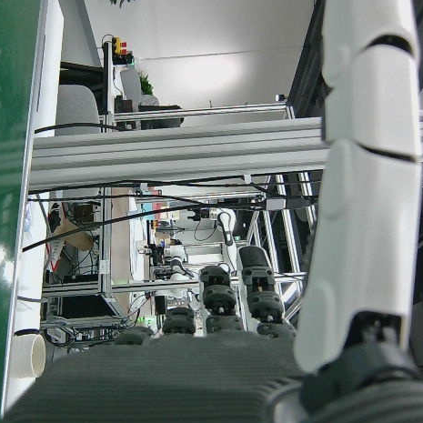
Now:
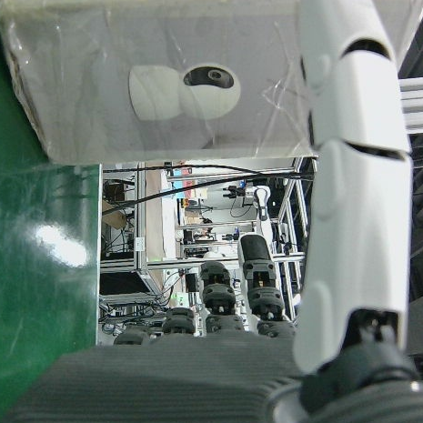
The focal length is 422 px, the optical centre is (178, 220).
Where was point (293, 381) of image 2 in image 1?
on the gripper
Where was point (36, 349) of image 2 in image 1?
out of view
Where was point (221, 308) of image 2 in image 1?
on the gripper
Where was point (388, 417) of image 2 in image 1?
on the gripper
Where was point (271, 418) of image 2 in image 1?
on the gripper
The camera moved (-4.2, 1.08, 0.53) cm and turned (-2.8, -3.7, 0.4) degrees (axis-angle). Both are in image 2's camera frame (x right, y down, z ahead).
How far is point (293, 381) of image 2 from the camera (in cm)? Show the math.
Match in image 1: it moves with the camera, so can't triangulate
Depth by eye ≈ 8.2 cm
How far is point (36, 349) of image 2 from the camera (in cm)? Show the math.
Match in image 1: out of view, so can't triangulate
Depth by eye ≈ 19.4 cm
